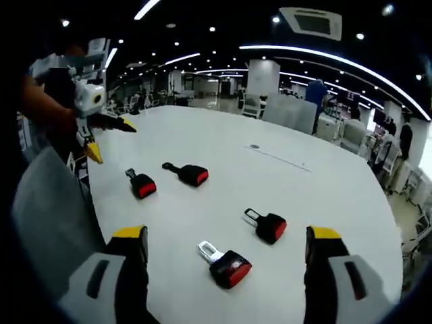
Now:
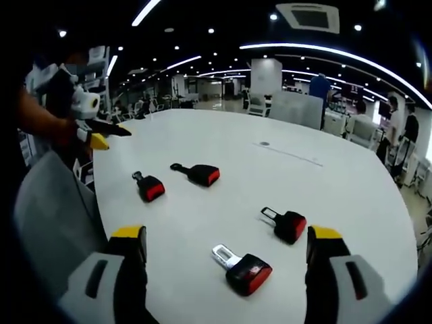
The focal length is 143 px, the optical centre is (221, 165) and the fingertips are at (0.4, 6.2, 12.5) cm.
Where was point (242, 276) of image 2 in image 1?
[223, 270]
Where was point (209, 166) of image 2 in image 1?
[199, 167]
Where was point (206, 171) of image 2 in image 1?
[196, 172]
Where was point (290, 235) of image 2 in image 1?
[271, 235]
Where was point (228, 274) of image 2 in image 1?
[211, 268]
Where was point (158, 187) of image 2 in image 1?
[150, 186]
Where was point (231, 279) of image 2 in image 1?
[214, 272]
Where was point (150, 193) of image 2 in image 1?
[142, 191]
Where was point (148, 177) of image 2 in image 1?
[140, 175]
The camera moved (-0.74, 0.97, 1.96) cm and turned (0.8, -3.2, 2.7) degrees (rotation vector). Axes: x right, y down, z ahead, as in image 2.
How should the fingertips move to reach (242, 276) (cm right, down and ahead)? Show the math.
Match in image 1: (223, 270)
Lens distortion: too large to triangulate
Estimated depth ≈ 13.1 cm
Right of the camera ≈ 2.5 cm
Down from the camera ≈ 13.1 cm
Offset = (right, down, depth) − fingertips = (2.5, 13.1, 13.1) − (0.4, 6.2, 12.5) = (2.1, 6.9, 0.6) cm
Is that point where the fingertips would close? no
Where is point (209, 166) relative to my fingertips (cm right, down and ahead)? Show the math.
Match in image 1: (199, 167)
Lens distortion: small
Corrected for the turn = (199, 167) rotated by (-0.8, 3.2, -2.7) degrees = (207, 170)
Shift in y = 170 − 166 = 4 px, too small to triangulate
Estimated depth ≈ 35.5 cm
Right of the camera ≈ -2.9 cm
Down from the camera ≈ 0.1 cm
Offset = (right, down, depth) − fingertips = (-2.9, 0.1, 35.5) − (0.4, 6.2, 12.5) = (-3.3, -6.1, 23.0) cm
Is that point where the fingertips would close? no
